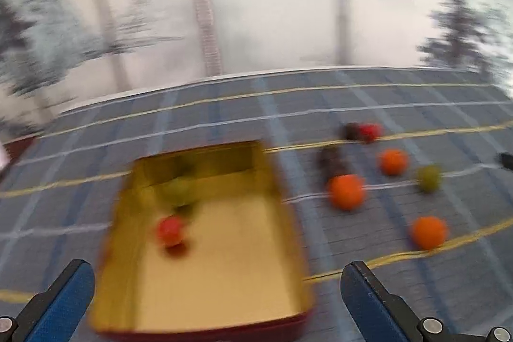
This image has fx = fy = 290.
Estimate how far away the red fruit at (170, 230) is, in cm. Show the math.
Actual span ≈ 3.3 cm
Endpoints: (170, 216), (170, 247)
Span in the image = 247 − 216 = 31 px
Depth = focal length × actual span / span in the image = 290 × 3.3 / 31 = 30.9 cm
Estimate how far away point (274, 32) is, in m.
0.933
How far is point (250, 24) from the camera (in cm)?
91.8
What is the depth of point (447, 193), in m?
0.296
